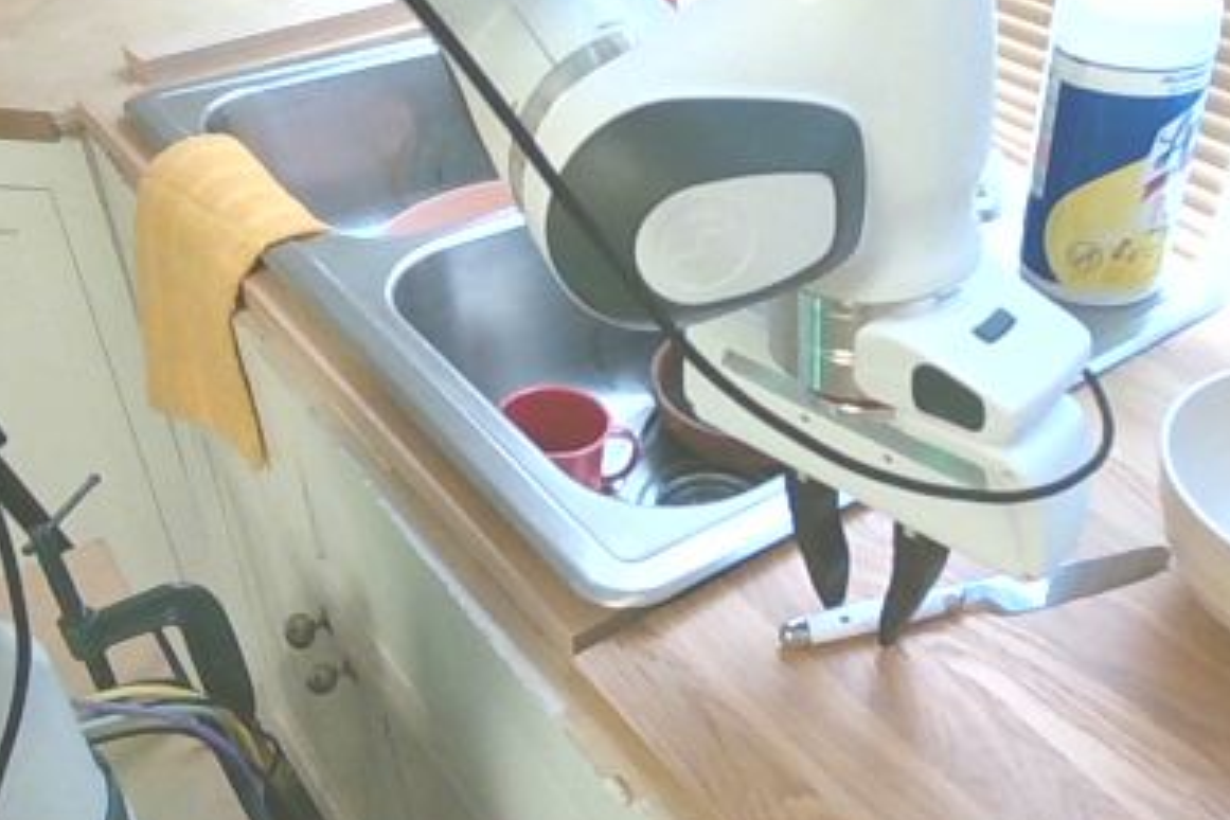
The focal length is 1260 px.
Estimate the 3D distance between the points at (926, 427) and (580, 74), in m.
0.19
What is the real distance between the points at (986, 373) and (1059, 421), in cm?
4.4
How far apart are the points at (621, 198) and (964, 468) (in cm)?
19.4
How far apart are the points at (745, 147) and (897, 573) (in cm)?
25.4
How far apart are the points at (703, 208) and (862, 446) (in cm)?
17.5
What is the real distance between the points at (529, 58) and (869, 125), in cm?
12.4
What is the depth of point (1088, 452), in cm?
49.3
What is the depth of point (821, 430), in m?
0.55
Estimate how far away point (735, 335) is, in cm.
56.2
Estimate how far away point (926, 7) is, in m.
0.40
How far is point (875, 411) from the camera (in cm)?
51.2
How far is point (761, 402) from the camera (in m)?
0.57
